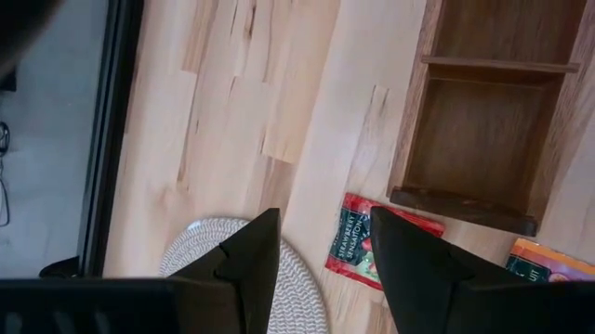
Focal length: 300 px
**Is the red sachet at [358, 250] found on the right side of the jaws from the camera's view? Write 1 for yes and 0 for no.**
1

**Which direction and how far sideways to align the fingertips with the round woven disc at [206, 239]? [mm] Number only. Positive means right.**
-101

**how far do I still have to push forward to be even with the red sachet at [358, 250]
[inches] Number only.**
4.1

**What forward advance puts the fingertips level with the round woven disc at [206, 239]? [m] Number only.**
0.158

